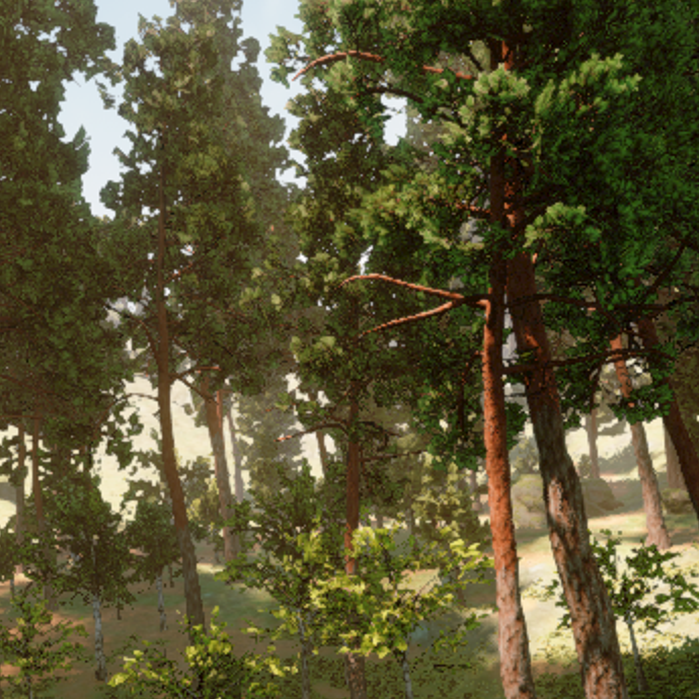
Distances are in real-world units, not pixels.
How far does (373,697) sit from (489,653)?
710cm

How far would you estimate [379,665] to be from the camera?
97.0 feet

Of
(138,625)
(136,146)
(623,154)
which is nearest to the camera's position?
(623,154)

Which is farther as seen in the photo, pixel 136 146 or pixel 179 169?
pixel 136 146

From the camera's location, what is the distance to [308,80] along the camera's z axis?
25.9m

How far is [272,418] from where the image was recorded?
71.4 meters

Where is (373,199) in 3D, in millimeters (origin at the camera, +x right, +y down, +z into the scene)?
(397, -3293, 16090)

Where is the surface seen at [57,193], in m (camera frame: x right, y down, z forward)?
(-11.59, -6.09, 25.48)

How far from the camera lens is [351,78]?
45.4 ft

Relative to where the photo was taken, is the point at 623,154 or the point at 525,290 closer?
the point at 623,154

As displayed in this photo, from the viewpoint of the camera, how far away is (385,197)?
52.8 ft

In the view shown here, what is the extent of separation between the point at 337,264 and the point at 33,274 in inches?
455

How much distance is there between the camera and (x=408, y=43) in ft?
47.3

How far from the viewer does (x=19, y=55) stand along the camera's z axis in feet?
94.3

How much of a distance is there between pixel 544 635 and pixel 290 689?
499 inches

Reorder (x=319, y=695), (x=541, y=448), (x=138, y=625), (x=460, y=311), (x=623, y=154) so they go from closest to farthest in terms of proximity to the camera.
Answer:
(x=623, y=154), (x=541, y=448), (x=460, y=311), (x=319, y=695), (x=138, y=625)

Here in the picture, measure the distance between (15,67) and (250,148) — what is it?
757 inches

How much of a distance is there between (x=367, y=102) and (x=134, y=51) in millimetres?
22056

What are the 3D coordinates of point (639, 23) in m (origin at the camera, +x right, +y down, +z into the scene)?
(4.49, -5.08, 12.68)

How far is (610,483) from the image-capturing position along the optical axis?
72275 millimetres

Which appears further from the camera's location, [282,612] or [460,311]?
[282,612]

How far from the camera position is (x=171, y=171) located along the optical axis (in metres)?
29.7

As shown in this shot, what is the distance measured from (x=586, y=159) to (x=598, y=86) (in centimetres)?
171
